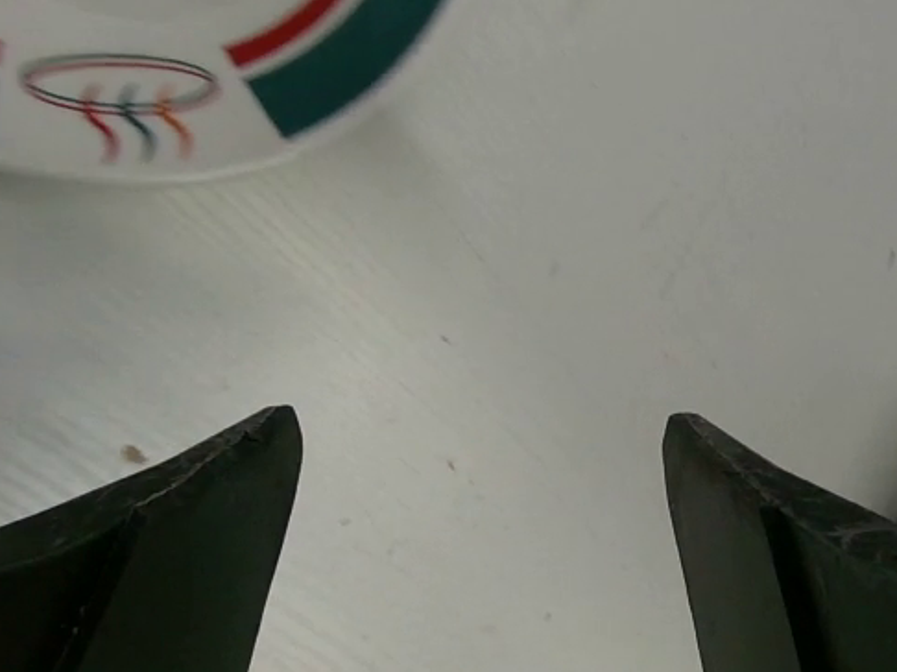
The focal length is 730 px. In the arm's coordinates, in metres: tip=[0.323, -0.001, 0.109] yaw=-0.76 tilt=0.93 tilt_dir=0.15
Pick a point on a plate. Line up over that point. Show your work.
Plate: at (139, 36)
Going straight down, the gripper lands at: (299, 355)
Offset right in the image ≈ -0.038 m
Offset up in the image ≈ 0.085 m
Image right, in the arm's axes = (cos(yaw), sin(yaw)) = (cos(-0.76), sin(-0.76)) = (0.725, -0.689)
Image up, in the arm's axes = (-sin(yaw), cos(yaw)) = (0.689, 0.725)
Move = offset right × image right + offset up × image up = -0.038 × (0.725, -0.689) + 0.085 × (0.689, 0.725) = (0.031, 0.088) m
Target = tip + move = (0.323, -0.001) + (0.031, 0.088) = (0.354, 0.087) m
Distance to move = √(0.031² + 0.088²) = 0.093 m
Lined up before the move (within 0.02 m)? 0.093 ≥ 0.02, so no
